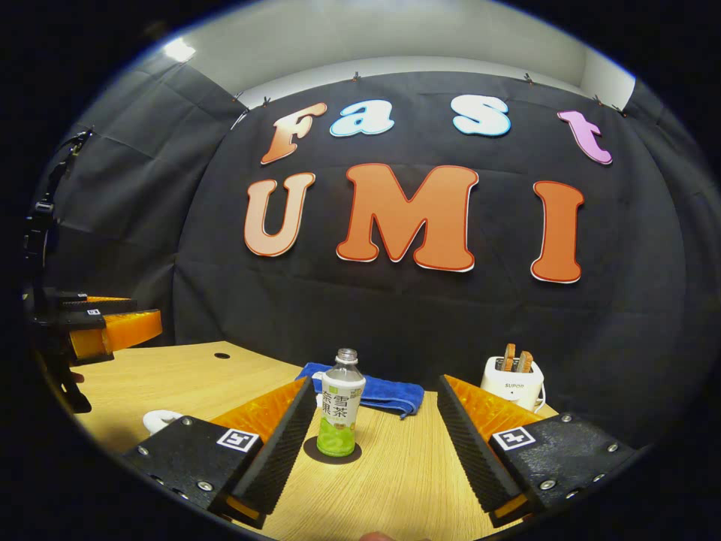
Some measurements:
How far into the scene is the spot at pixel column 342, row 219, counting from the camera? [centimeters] Depth: 64.5 cm.
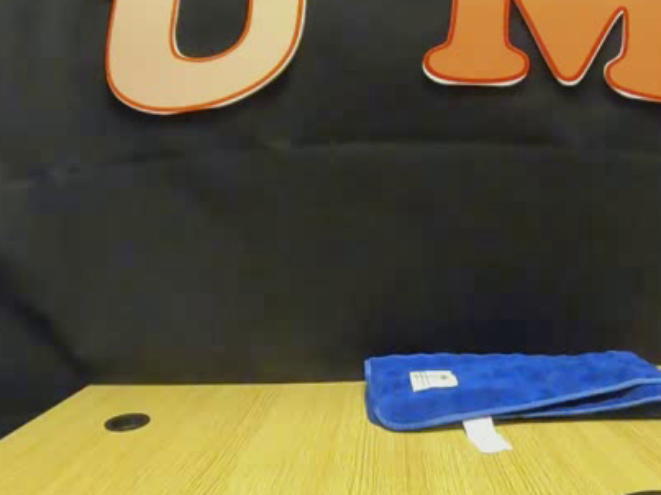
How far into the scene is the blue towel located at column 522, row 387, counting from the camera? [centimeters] Depth: 50.6 cm.
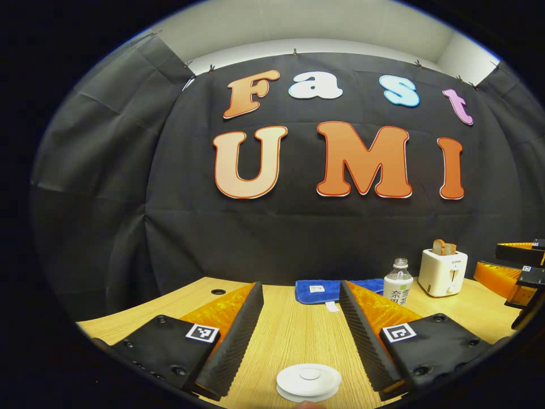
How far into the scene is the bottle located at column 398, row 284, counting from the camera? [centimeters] Depth: 23.8 cm.
